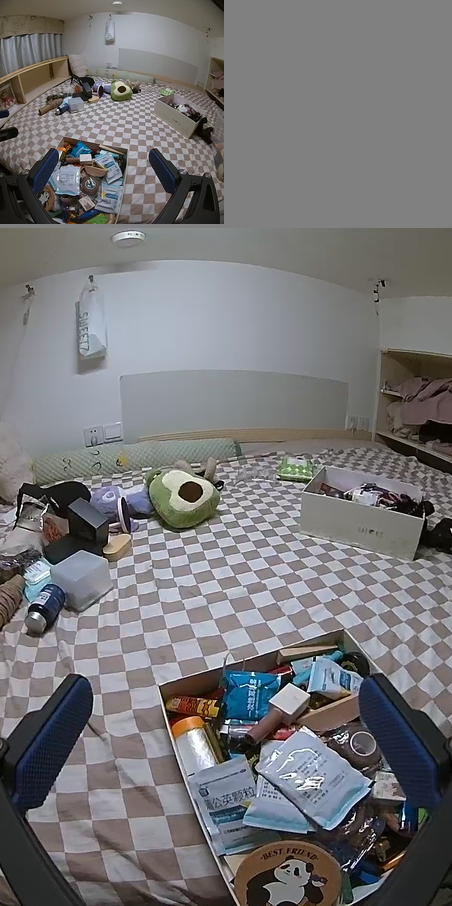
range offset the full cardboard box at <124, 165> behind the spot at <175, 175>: 264 mm.
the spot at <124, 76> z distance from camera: 1305 mm.
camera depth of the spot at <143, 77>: 1274 mm.
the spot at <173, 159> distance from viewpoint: 382 mm.
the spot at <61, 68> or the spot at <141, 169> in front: The spot at <141, 169>.
